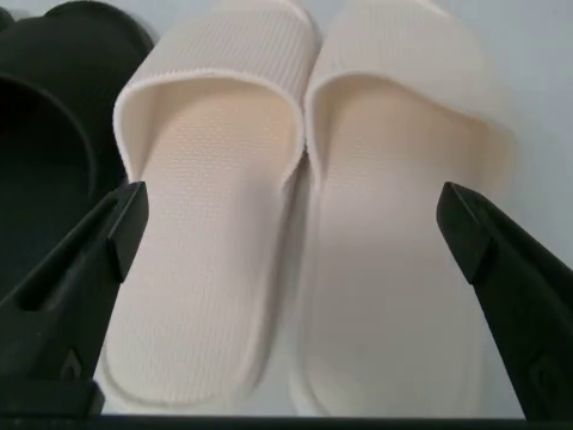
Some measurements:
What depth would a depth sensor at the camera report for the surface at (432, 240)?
roughly 0.195 meters

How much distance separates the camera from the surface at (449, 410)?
roughly 0.168 meters

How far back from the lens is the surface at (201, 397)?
roughly 0.175 meters

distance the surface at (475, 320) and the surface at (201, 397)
roughly 0.131 meters

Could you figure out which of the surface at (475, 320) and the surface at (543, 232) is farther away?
the surface at (543, 232)

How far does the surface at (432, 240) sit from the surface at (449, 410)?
roughly 0.076 meters

